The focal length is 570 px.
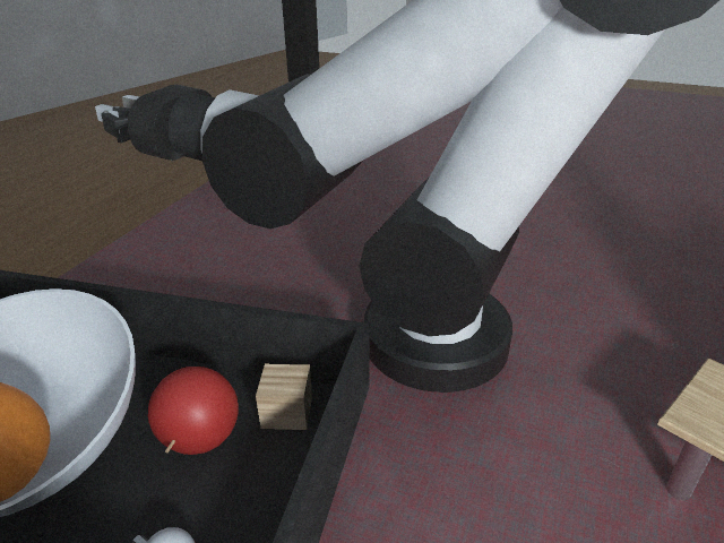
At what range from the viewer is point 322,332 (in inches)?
19.17

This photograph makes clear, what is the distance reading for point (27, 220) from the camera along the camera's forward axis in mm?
2337

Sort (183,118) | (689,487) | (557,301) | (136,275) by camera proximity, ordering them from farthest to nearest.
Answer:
(136,275) > (557,301) > (183,118) > (689,487)

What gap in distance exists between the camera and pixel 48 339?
471 millimetres

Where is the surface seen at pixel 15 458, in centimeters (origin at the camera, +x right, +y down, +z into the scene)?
(-21.2, 11.5, 34.6)

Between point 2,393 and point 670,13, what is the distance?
449 millimetres

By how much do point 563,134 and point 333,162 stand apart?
0.621 feet

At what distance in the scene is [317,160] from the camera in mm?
479

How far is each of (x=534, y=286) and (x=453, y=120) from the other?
58.4cm

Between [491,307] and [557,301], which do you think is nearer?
[491,307]

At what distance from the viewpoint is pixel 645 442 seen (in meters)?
0.465

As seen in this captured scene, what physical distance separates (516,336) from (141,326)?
1.215 feet

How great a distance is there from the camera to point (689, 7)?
0.965ft

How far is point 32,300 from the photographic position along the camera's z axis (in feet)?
1.502

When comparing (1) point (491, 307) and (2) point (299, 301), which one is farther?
(2) point (299, 301)

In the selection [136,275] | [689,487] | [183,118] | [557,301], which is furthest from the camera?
[136,275]

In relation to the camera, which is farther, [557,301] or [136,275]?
[136,275]

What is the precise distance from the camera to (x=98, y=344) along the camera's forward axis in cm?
46.3

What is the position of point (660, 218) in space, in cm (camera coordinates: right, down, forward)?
(41.4, -7.3, 78.4)

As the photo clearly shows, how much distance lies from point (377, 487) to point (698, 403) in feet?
0.806

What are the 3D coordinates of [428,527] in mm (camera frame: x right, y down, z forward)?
(47, 183, 404)

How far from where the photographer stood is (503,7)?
350 mm
